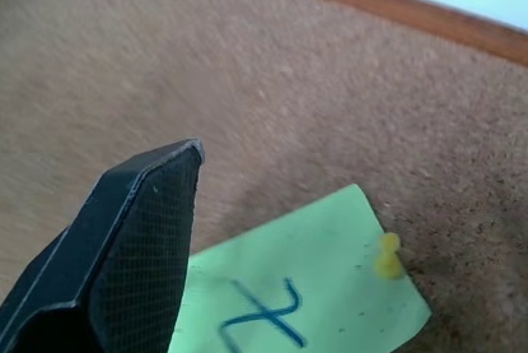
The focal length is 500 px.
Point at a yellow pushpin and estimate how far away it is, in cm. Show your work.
Pixel: (389, 255)
Edges: (389, 232), (389, 278)
Size in the image = 278 - 232 = 46 px
Physical size ~ 1.4 cm
Depth = focal length * physical size / size in the image = 500 * 1.4 / 46 = 15.2 cm
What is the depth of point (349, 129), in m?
0.18
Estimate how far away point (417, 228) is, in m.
0.15
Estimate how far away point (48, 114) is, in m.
0.20
